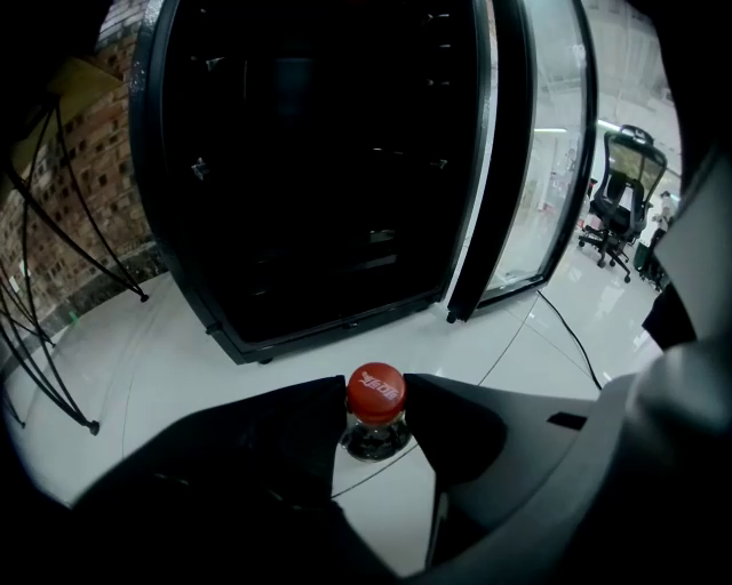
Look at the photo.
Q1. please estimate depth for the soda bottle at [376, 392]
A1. approx. 79 mm

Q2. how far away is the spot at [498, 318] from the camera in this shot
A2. approx. 335 mm

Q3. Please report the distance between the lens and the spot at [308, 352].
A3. approx. 291 mm

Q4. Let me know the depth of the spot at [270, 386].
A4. approx. 248 mm

